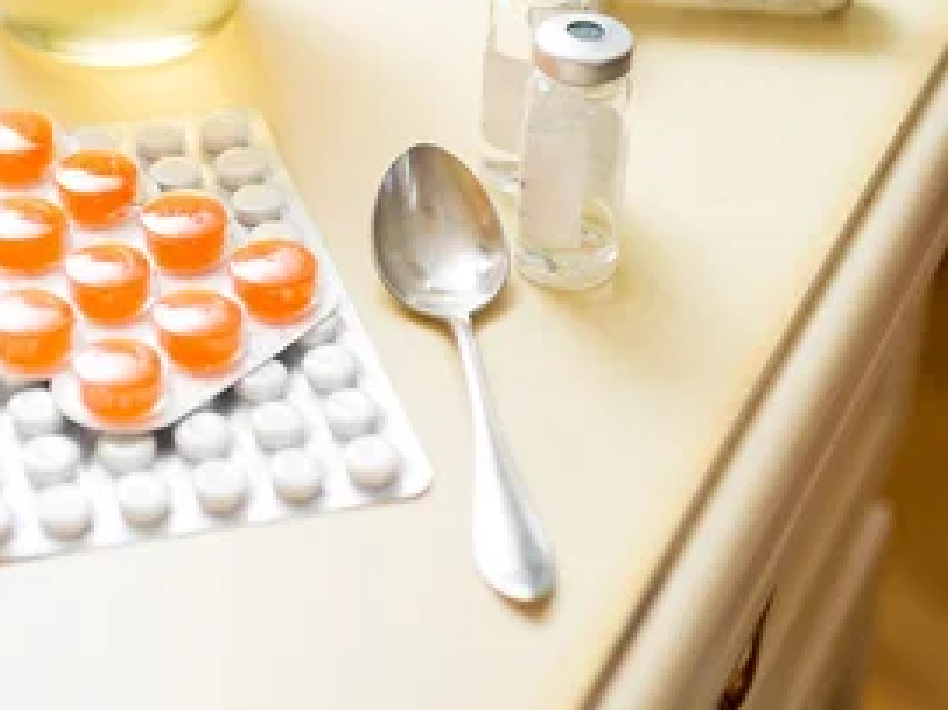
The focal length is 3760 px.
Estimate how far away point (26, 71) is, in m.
0.874
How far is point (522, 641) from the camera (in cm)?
72.1
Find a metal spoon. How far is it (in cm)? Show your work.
Pixel: (456, 288)
Opposite edges: (418, 148), (526, 603)
Size in the image = √((526 - 418)² + (603 - 148)²) = 468 px
True size ≈ 10.0 cm
Distance = focal length × true size / size in the image = 3760 × 10.0 / 468 = 80.3 cm
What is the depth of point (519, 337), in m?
0.794
